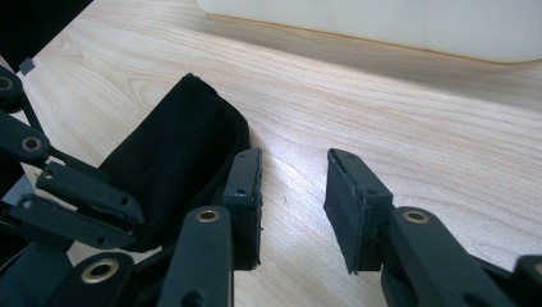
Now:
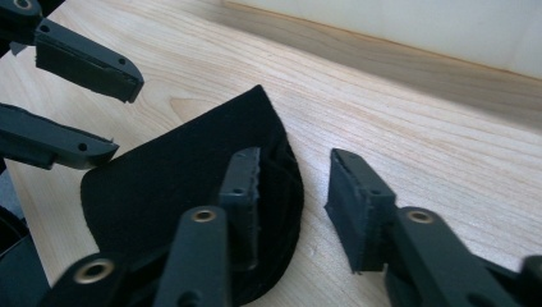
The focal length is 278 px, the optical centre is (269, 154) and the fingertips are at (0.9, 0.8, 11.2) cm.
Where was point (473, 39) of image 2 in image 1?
[399, 26]
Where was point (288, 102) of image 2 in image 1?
[263, 91]
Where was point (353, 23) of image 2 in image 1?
[313, 23]
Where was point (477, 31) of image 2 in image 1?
[399, 20]
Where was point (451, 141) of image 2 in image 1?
[388, 106]
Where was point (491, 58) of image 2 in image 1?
[413, 41]
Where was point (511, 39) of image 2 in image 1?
[422, 24]
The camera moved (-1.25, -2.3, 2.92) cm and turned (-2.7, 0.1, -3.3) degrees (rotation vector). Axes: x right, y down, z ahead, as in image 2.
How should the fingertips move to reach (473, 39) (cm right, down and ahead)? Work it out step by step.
Same point in image 1: (399, 26)
Lens distortion: small
With the camera's turn undone = (399, 26) rotated by (2.7, -0.1, 3.3) degrees = (409, 18)
Disparity in x = 409 - 473 = -64 px
Pixels from centre = 409 - 269 = 140 px
Depth = (focal length · move right - pixels from centre · move ahead) / disparity = (278 · (-1.25) - 140 · 2.92) / (-64) = (-347.5 - 408.8) / (-64) = -756.3 / (-64) = 11.8 cm
Right of the camera = (x - centre x) · depth / focal length = (473 - 269) · 11.8 / 278 = 8.7 cm
Down from the camera = (y - centre y) · depth / focal length = (39 - 154) · 11.8 / 278 = -4.9 cm
Offset = (right, down, depth) - fingertips = (8.7, -4.9, 11.8) - (0.9, 0.8, 11.2) = (7.8, -5.7, 0.6) cm
Between the fingers? no
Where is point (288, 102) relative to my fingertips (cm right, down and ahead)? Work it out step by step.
Same point in image 1: (263, 91)
Lens distortion: small
With the camera's turn undone = (263, 91) rotated by (2.7, -0.1, 3.3) degrees = (267, 77)
Disparity in y = 77 - 102 = -25 px
Pixels from centre = 77 - 154 = -77 px
Depth = (focal length · move down - pixels from centre · move ahead) / disparity = (278 · (-2.3) - (-77) · 2.92) / (-25) = (-639.4 - (-224.84)) / (-25) = -414.56 / (-25) = 16.6 cm
Right of the camera = (x - centre x) · depth / focal length = (288 - 269) · 16.6 / 278 = 1.1 cm
Down from the camera = (y - centre y) · depth / focal length = (102 - 154) · 16.6 / 278 = -3.1 cm
Offset = (right, down, depth) - fingertips = (1.1, -3.1, 16.6) - (0.9, 0.8, 11.2) = (0.2, -3.9, 5.4) cm
Between the fingers? no
